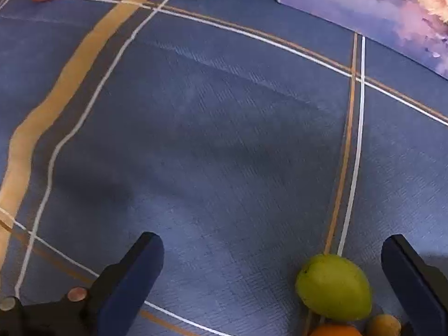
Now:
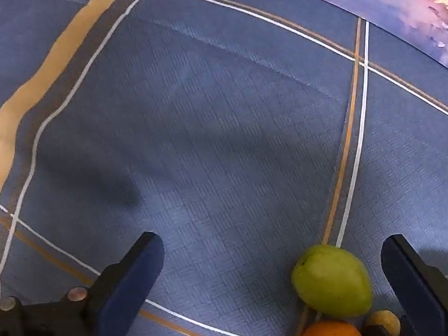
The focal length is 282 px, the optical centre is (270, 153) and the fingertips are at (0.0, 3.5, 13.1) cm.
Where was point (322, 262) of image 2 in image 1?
[323, 270]
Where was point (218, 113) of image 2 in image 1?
[223, 132]
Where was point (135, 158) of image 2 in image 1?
[146, 176]
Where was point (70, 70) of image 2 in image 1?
[81, 93]
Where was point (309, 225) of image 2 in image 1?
[311, 235]
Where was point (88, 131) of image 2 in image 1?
[102, 153]
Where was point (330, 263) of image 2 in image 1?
[331, 271]
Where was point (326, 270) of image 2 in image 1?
[327, 277]
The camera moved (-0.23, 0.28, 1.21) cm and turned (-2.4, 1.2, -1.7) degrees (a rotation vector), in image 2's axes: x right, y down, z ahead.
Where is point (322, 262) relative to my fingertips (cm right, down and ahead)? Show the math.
Same point in image 1: (323, 270)
Lens distortion: too large to triangulate
Depth ~ 13.4 cm
Right of the camera ~ 2.6 cm
Down from the camera ~ 5.5 cm
Offset = (right, down, depth) - fingertips = (2.6, 5.5, 13.4) - (0.0, 3.5, 13.1) = (2.6, 2.0, 0.3) cm
If I closed now, would that point be between the fingertips? no
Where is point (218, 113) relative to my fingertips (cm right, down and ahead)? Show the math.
Same point in image 1: (223, 132)
Lens distortion: small
With the camera's turn undone = (223, 132) rotated by (2.4, -1.2, 1.7) degrees = (218, 118)
Disparity in y = 118 - 113 = 5 px, too small to triangulate
Depth ~ 17.7 cm
Right of the camera = (x - centre x) * depth / focal length = (218 - 270) * 17.7 / 282 = -3.3 cm
Down from the camera = (y - centre y) * depth / focal length = (113 - 153) * 17.7 / 282 = -2.5 cm
Offset = (right, down, depth) - fingertips = (-3.3, -2.5, 17.7) - (0.0, 3.5, 13.1) = (-3.3, -6.0, 4.6) cm
If I closed now, would that point be between the fingertips? no
